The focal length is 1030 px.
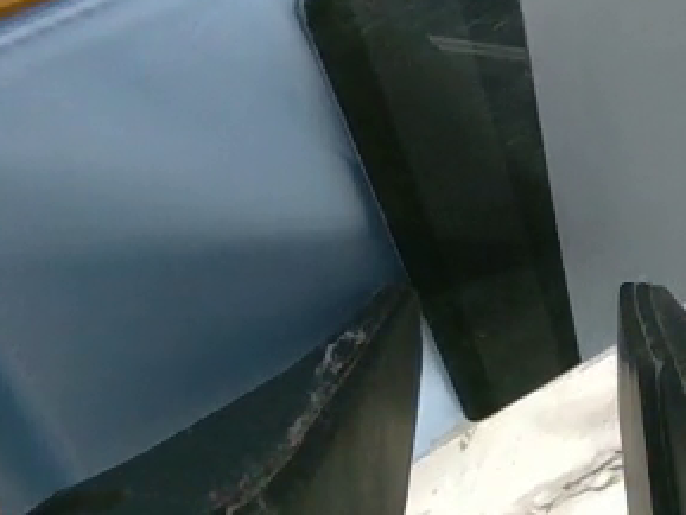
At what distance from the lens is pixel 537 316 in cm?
15.9

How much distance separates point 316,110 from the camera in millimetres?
124

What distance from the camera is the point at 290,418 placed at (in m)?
0.097

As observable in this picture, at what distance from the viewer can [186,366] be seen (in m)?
0.131

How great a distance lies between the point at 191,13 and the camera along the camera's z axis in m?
0.111

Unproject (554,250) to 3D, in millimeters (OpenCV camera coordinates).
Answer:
(32, -1, 152)

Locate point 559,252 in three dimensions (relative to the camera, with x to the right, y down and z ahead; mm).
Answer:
(33, -1, 153)

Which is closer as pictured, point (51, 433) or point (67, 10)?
point (67, 10)

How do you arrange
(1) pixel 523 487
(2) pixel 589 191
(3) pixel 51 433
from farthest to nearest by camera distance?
(1) pixel 523 487 → (2) pixel 589 191 → (3) pixel 51 433

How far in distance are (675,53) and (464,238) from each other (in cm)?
4.1

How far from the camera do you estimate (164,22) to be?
0.361ft

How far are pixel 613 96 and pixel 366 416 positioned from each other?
2.51 inches

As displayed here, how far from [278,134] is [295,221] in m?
0.012

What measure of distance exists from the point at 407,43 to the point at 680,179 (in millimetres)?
58

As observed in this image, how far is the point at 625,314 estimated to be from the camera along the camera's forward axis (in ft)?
0.416

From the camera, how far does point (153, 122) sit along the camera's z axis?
114 mm

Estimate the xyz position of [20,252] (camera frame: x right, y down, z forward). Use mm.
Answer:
(-32, -1, 113)

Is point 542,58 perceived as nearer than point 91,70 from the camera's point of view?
No

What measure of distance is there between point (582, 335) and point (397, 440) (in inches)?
2.06

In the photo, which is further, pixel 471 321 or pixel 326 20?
pixel 471 321

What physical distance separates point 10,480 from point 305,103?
0.053 metres

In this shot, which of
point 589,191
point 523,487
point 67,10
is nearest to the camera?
point 67,10

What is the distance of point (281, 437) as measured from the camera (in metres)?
0.092
